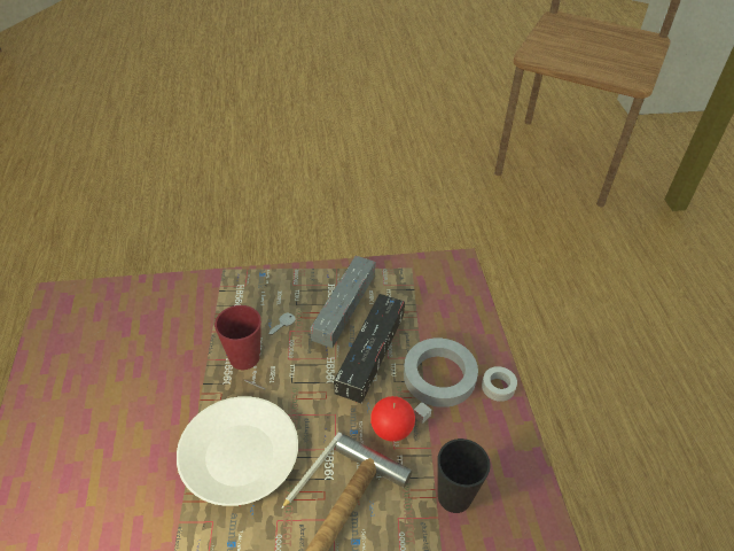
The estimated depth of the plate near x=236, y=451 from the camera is 93.8 centimetres.
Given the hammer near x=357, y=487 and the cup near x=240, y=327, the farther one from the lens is the cup.
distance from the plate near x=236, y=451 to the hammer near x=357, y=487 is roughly 18.5 centimetres
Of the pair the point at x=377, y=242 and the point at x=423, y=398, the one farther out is the point at x=377, y=242.
